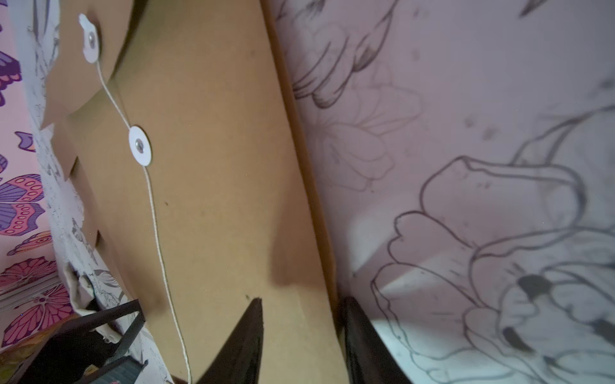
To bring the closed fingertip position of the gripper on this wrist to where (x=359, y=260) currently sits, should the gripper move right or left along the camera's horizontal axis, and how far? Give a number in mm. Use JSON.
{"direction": "right", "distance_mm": 23}

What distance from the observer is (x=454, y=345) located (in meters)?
0.077

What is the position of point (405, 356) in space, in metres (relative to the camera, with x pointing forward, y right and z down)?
(0.089, 0.043, 0.065)

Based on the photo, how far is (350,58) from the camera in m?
0.069

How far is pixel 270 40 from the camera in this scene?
7.6 cm

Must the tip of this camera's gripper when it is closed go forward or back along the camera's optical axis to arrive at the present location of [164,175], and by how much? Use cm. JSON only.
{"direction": "forward", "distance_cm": 4.2}

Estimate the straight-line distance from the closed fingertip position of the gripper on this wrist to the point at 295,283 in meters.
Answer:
0.011

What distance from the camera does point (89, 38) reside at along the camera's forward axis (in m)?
0.132

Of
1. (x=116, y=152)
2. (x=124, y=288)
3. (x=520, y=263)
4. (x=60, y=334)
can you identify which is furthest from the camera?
(x=124, y=288)

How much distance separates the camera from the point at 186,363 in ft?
0.719

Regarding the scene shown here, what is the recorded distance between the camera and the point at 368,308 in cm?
9.3

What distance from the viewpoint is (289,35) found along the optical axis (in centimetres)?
7.8

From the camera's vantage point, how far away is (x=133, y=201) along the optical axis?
17.6 centimetres

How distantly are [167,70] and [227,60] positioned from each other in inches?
1.67

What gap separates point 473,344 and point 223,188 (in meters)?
0.116

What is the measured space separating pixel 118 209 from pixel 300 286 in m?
0.199

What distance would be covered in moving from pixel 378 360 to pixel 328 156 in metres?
0.062

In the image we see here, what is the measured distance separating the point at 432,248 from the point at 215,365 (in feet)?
0.245

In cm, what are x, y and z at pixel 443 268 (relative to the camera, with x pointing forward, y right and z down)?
(7.2, 4.7, 2.5)

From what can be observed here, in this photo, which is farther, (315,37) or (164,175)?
(164,175)

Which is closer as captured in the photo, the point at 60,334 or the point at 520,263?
the point at 520,263

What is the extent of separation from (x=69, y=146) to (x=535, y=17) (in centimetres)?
33.6

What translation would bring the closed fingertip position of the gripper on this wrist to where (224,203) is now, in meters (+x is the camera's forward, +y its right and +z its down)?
(0.018, -0.041, -0.043)

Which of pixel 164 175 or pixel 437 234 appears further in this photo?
pixel 164 175

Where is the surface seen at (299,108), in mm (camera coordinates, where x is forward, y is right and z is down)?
(84, -1, -29)

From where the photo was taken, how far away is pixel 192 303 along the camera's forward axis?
0.170m

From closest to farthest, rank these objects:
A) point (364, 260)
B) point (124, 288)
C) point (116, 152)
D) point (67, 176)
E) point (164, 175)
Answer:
point (364, 260) < point (164, 175) < point (116, 152) < point (67, 176) < point (124, 288)
